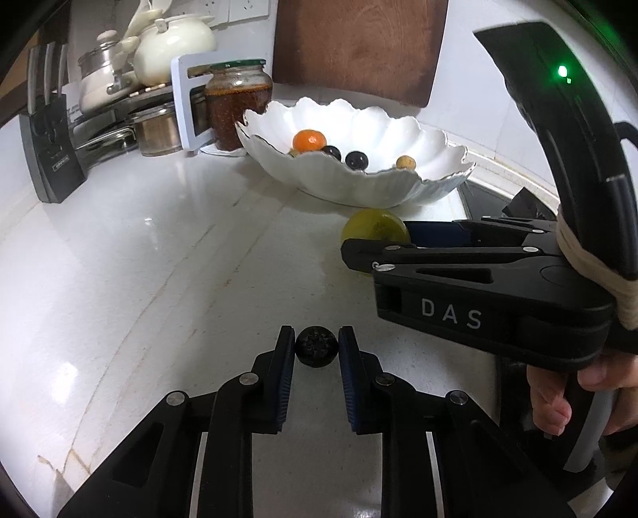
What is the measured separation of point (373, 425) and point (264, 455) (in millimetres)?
77

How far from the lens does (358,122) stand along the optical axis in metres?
0.350

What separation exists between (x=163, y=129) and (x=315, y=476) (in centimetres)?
47.4

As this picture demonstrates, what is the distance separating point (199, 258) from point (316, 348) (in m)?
0.127

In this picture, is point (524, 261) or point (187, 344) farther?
point (187, 344)

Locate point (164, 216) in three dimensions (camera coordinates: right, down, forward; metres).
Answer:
(-0.163, -0.058, 0.221)

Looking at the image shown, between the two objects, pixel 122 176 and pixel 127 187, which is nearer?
pixel 127 187

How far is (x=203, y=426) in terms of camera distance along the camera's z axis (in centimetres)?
6.1

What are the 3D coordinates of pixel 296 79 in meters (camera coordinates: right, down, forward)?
(-0.034, -0.324, 0.321)

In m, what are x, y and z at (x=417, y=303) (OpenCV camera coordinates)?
(0.031, 0.010, 0.071)

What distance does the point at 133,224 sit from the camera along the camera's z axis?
0.213m

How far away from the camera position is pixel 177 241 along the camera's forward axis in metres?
0.198

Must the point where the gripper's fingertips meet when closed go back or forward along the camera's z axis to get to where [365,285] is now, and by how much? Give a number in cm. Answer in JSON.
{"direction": "forward", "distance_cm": 5.0}

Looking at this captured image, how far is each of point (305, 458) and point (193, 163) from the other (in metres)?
0.375

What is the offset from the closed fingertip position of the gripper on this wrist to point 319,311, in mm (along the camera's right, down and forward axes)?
(3, -8, 32)

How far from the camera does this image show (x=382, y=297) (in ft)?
0.272

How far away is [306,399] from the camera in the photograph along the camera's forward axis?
0.404 ft

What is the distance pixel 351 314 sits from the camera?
16.2cm

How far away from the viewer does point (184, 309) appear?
0.154 m

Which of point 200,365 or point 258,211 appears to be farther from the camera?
point 258,211

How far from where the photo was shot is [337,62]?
11.12 inches

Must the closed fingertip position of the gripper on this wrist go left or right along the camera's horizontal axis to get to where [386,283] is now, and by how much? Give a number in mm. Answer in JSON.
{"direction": "right", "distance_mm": 24}

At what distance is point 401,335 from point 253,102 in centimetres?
33.5

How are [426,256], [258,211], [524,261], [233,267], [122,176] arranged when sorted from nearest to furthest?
[524,261], [426,256], [233,267], [258,211], [122,176]

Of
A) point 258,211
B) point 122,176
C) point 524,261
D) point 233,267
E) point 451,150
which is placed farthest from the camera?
point 122,176

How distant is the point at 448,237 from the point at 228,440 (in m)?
0.157

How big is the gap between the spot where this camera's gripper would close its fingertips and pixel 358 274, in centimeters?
7.2
